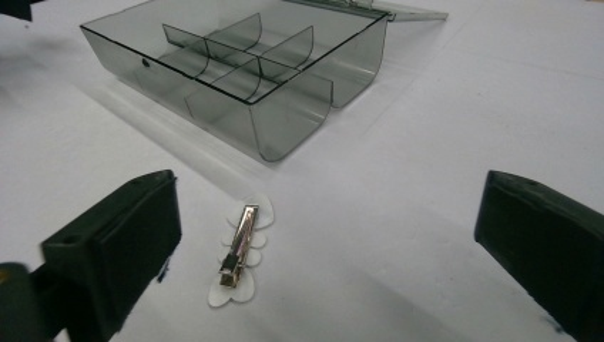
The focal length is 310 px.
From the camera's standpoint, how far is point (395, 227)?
138 millimetres

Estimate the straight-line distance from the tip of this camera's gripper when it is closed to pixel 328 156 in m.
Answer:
0.063

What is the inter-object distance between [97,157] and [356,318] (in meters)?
0.175

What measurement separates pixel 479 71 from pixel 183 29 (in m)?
0.250

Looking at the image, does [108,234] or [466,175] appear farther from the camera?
[466,175]

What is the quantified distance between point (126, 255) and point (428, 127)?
170 millimetres

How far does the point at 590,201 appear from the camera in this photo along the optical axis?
14.1 cm

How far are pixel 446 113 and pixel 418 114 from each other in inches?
0.70

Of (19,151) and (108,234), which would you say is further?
(19,151)

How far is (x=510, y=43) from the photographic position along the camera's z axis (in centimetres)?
24.7

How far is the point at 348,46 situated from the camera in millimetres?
173

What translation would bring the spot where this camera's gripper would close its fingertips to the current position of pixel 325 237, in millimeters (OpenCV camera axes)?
(2, 23, 25)

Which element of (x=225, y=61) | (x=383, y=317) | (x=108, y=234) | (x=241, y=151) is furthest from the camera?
(x=225, y=61)

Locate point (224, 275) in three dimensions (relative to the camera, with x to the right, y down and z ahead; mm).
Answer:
(-31, 42, 123)

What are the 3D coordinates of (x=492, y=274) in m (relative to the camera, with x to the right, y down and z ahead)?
(0.075, 0.041, 0.121)

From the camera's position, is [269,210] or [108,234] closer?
[108,234]

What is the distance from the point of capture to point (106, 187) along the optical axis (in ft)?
0.558

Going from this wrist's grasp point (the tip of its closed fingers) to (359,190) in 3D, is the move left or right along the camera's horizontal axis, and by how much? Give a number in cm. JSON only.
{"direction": "right", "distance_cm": 2.0}

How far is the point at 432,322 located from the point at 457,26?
0.867 feet

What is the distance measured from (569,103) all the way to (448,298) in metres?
0.160

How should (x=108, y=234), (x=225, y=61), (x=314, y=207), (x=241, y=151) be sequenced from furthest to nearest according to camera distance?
(x=225, y=61) > (x=241, y=151) > (x=314, y=207) > (x=108, y=234)

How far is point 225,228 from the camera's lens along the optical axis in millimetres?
145

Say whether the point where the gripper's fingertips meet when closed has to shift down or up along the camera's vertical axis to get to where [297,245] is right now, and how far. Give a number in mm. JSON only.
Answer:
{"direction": "down", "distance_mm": 26}

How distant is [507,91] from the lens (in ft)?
0.665

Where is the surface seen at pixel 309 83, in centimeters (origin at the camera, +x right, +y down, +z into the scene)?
(0.4, -4.5, 15.9)

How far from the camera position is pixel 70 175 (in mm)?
179

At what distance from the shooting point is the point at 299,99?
0.159m
